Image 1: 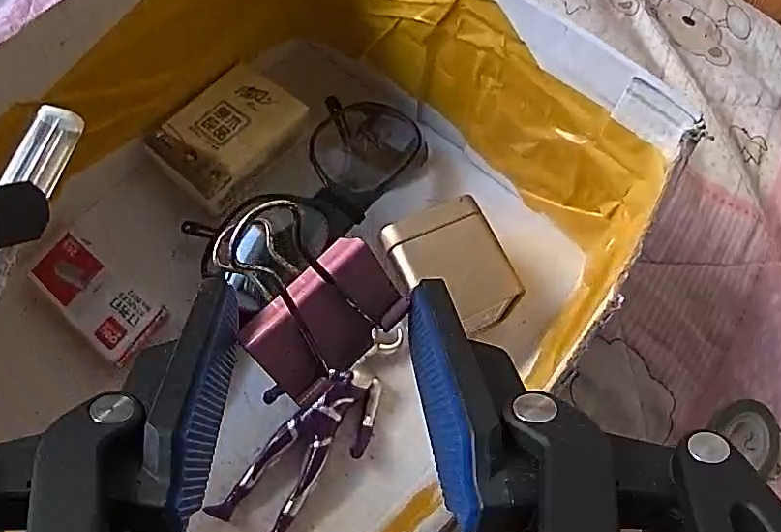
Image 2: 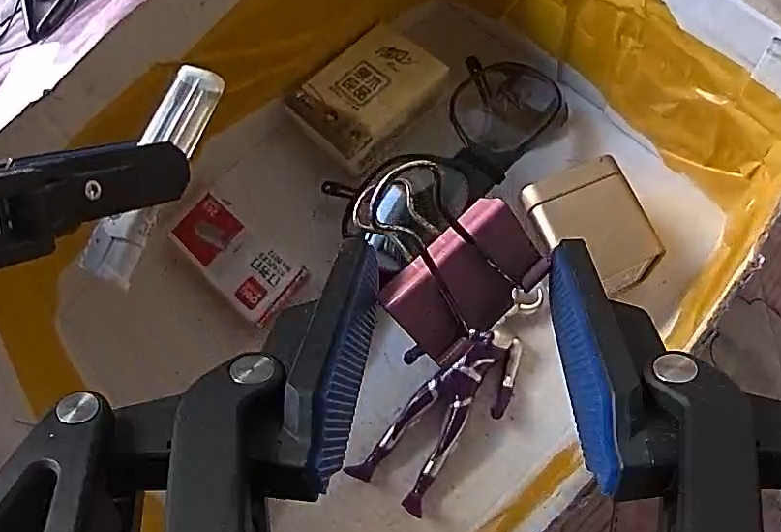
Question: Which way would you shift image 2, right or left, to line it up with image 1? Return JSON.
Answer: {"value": "left"}

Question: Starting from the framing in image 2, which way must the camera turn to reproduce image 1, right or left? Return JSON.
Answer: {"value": "right"}

